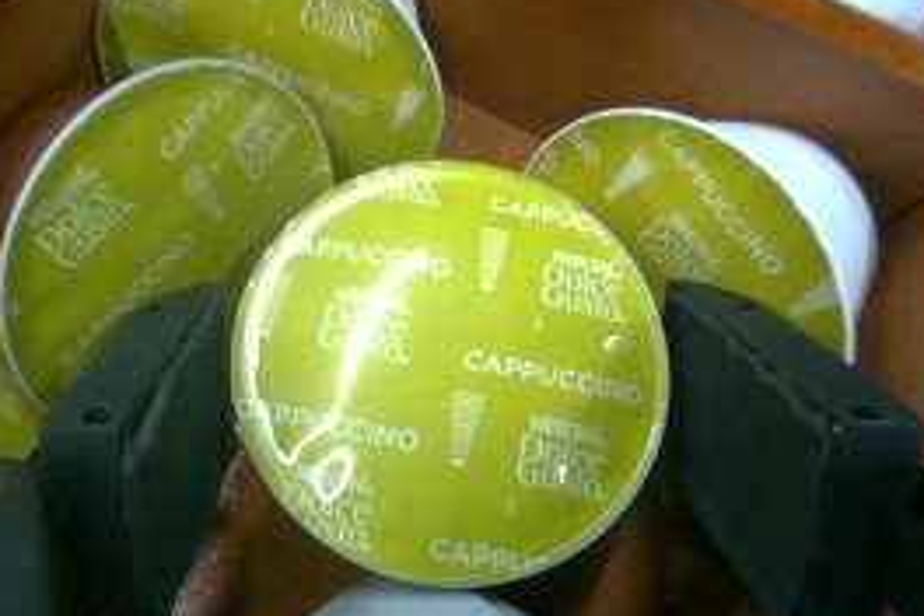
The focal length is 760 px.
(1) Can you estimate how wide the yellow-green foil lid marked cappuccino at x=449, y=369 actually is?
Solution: 47 mm
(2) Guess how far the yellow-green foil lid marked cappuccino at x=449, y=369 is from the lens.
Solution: 81 mm
